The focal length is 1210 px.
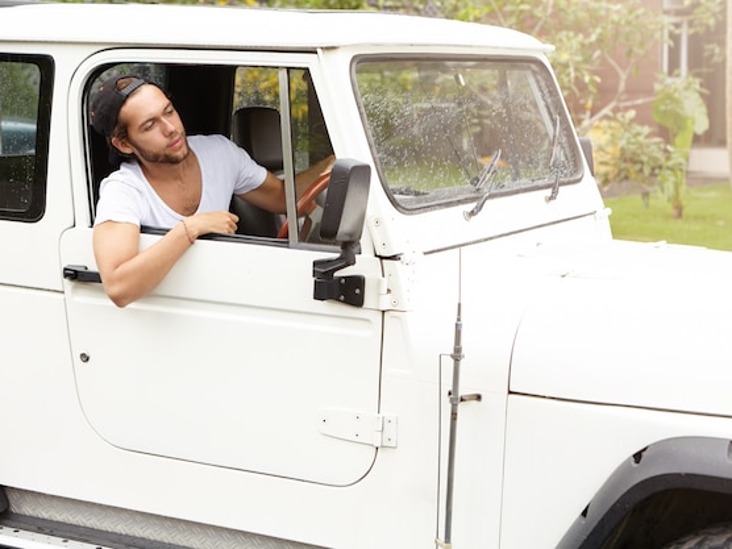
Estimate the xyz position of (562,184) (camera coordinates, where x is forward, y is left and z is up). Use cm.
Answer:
(417, -68, 31)

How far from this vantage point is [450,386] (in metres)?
3.16

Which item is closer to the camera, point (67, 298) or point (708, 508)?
point (708, 508)

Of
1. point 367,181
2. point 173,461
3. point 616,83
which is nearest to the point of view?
point 367,181

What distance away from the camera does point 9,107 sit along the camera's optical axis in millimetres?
3918

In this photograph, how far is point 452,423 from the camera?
3049mm

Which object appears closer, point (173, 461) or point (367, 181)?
point (367, 181)

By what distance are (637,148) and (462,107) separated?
272 inches

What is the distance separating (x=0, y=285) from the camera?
152 inches

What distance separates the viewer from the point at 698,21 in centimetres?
1343

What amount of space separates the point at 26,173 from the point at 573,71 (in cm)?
664

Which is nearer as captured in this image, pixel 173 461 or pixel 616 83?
pixel 173 461

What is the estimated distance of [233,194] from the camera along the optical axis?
392cm

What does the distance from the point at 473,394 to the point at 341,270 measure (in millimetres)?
495

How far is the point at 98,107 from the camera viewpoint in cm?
364

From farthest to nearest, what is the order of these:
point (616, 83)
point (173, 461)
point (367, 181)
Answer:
point (616, 83) > point (173, 461) > point (367, 181)

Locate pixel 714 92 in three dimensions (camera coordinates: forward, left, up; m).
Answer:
(16.81, -4.82, 2.52)

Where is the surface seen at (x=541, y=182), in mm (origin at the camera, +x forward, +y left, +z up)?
(4056, -589, 309)

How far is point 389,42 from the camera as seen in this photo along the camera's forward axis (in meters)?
3.42

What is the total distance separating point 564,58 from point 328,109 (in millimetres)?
6461

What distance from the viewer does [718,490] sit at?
2806 mm

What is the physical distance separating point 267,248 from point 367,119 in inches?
18.1

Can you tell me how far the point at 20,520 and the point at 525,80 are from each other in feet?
7.49
